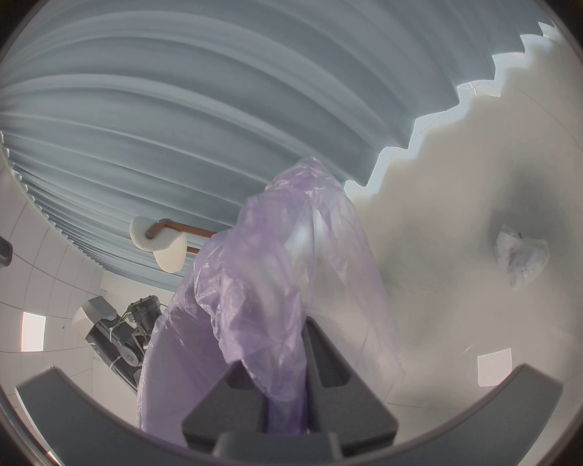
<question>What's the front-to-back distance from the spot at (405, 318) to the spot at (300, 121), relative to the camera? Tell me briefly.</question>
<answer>98mm, approximately.</answer>
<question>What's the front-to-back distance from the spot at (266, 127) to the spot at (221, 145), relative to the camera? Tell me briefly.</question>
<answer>86mm, approximately.</answer>
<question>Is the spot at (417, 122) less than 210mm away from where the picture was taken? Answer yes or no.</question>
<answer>no</answer>
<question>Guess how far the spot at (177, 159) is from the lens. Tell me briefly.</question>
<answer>Depth: 590mm.</answer>
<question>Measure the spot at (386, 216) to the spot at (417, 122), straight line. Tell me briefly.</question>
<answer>About 360mm apart.</answer>
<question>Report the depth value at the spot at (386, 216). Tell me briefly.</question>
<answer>527mm, roughly.</answer>
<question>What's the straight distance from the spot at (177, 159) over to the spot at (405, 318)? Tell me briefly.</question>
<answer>Around 961mm.</answer>
